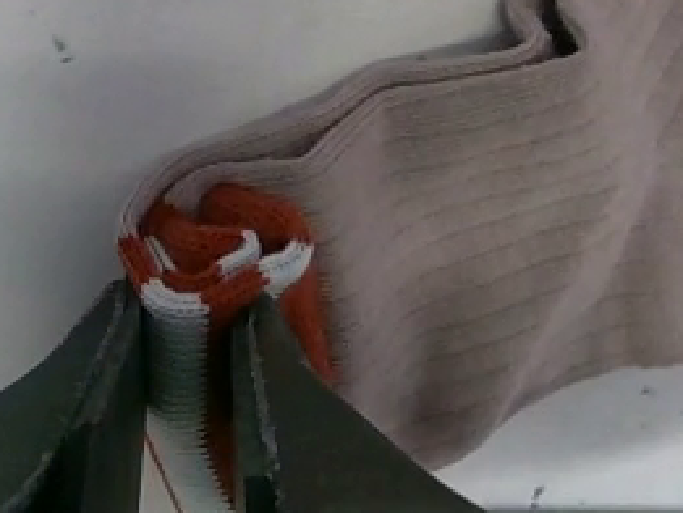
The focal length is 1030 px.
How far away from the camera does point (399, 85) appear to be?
0.16m

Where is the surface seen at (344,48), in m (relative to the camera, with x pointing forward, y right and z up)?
(0.157, 0.000, 0.032)

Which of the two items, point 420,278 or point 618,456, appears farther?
point 618,456

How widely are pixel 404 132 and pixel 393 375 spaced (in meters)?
0.04

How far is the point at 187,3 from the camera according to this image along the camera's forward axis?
14.1 cm

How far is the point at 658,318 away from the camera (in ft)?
0.71

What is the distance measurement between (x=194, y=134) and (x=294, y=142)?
1.6 centimetres

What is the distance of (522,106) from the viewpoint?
0.581 feet

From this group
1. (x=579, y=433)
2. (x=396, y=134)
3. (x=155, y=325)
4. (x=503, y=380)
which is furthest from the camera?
(x=579, y=433)

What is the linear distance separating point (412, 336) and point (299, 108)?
0.164 ft

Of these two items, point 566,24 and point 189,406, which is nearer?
point 189,406

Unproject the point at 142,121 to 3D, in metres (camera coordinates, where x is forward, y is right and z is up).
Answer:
(0.145, -0.029, 0.020)

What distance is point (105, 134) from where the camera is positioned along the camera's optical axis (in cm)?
14.3

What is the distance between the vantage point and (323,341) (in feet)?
0.55

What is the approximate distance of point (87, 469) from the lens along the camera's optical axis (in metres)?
0.08

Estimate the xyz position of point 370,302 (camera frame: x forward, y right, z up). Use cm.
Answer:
(17.6, 0.5, -0.8)

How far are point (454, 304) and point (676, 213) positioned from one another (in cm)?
5.4

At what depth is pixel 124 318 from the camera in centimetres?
12.5

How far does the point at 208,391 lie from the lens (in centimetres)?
14.2

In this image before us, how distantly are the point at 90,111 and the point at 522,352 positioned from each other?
9.7cm

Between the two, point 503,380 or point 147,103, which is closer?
point 147,103

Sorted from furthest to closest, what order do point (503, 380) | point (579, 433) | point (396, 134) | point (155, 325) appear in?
point (579, 433) → point (503, 380) → point (396, 134) → point (155, 325)
